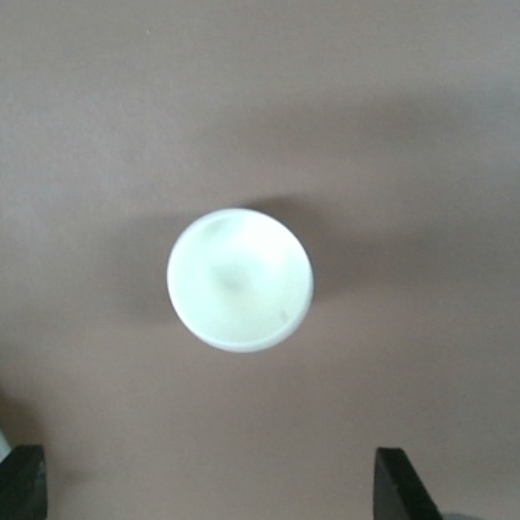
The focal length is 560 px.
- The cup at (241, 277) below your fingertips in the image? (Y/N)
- N.
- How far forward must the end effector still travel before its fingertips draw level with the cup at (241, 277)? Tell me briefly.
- 13.9 cm forward.
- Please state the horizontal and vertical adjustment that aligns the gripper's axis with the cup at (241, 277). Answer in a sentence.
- It's 0.8 cm right and 4.5 cm up in the gripper's frame.
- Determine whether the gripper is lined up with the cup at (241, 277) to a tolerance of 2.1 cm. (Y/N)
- N
